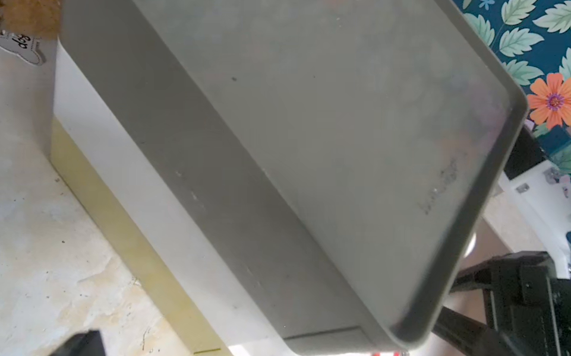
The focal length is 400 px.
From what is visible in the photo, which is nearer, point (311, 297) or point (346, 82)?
point (311, 297)

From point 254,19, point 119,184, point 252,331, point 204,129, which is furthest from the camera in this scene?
point 119,184

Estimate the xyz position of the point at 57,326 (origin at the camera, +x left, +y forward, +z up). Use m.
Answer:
(0.152, 0.283, -0.091)

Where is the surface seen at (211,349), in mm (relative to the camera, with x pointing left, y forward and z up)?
(47, 269, -100)

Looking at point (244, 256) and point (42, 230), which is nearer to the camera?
point (244, 256)

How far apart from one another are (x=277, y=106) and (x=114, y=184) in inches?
5.08

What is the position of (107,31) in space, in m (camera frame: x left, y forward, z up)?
(0.072, 0.158, 0.056)

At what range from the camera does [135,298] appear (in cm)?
31.0

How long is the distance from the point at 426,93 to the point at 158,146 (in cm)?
13.9

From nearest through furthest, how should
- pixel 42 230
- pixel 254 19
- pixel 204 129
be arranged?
pixel 204 129, pixel 254 19, pixel 42 230

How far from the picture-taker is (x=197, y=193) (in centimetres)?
17.3

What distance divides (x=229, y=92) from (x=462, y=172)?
0.411 feet

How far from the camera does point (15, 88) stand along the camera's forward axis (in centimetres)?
31.5

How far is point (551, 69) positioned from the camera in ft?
2.113

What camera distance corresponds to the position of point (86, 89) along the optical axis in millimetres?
201

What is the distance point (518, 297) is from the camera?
0.217 metres

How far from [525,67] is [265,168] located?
0.719 meters

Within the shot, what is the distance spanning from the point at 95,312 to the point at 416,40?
0.275 m

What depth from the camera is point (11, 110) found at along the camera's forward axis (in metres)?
0.309

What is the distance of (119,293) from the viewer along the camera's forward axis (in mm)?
307

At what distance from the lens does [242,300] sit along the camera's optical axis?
7.68 inches

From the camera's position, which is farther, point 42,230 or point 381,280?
point 42,230

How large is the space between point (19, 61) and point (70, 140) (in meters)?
0.123
